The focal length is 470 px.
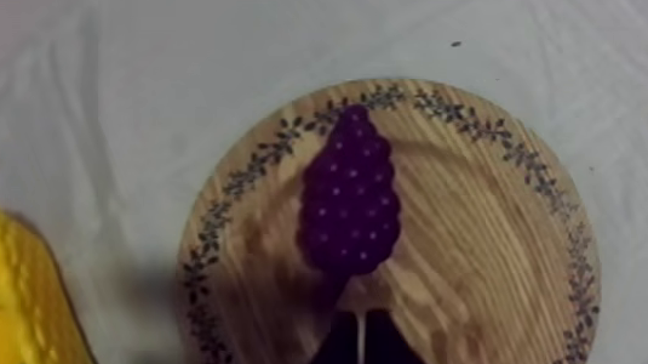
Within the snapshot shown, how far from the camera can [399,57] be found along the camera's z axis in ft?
1.24

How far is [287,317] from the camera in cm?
34.0

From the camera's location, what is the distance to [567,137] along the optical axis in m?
0.35

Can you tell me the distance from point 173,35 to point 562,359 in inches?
17.00

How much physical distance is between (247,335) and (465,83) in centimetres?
26.5

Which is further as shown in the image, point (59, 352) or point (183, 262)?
point (183, 262)

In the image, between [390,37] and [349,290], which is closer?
[349,290]

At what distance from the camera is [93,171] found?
0.38 m

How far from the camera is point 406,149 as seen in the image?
354 millimetres

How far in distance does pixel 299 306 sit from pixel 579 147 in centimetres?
25.9

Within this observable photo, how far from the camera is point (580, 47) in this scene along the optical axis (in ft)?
1.19

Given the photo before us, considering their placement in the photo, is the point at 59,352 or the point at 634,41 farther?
the point at 634,41

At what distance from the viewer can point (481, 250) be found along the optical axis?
333 mm

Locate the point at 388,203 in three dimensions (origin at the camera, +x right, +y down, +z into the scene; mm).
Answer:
(46, 15, 336)

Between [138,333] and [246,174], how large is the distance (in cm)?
16.0

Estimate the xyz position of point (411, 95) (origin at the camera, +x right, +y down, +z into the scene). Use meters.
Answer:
(0.068, -0.068, 0.360)

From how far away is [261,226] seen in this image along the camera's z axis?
35.5 cm

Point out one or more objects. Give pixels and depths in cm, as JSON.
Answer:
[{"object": "yellow basket", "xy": [17, 316], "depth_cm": 24.8}, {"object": "round wooden board", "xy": [489, 266], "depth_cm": 33.0}]
